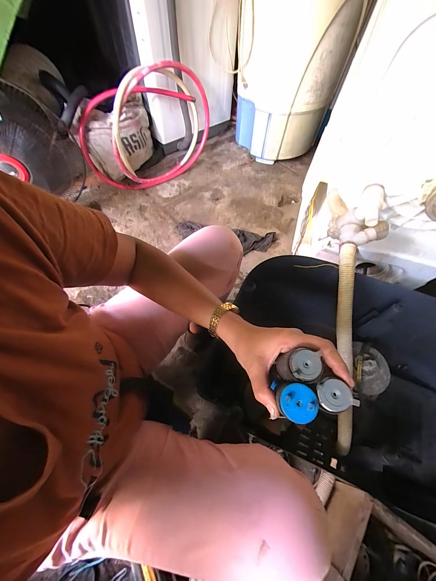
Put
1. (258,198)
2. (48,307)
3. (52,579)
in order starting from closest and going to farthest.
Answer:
(48,307)
(52,579)
(258,198)

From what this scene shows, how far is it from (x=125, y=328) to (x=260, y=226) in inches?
34.74

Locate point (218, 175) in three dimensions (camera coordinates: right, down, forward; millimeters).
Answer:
(3, -670, 1327)

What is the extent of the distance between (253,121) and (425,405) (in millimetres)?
1435

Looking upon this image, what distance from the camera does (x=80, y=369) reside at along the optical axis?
234mm

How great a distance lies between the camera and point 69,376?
22.3cm

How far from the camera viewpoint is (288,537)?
226 millimetres

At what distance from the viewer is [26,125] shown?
2.167 feet

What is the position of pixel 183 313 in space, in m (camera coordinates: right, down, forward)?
(-0.053, 0.035, 0.346)

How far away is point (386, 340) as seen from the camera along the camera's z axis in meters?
0.69

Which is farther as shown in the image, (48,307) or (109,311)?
(109,311)

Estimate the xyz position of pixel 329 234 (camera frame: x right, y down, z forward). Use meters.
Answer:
(0.315, -0.159, 0.644)

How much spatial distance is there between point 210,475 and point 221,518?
4.2 centimetres

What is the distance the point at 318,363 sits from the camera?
21.8 centimetres

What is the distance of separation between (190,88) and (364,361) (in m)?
1.28

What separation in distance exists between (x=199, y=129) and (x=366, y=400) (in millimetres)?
1464

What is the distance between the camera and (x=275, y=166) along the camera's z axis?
1.41 meters

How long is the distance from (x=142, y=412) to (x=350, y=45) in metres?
1.62

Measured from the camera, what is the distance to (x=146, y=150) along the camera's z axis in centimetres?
119.5

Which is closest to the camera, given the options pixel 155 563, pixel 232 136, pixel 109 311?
pixel 155 563

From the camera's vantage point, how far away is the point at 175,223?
1.11 metres

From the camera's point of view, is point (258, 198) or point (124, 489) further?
point (258, 198)

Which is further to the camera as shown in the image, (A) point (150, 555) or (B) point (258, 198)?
(B) point (258, 198)
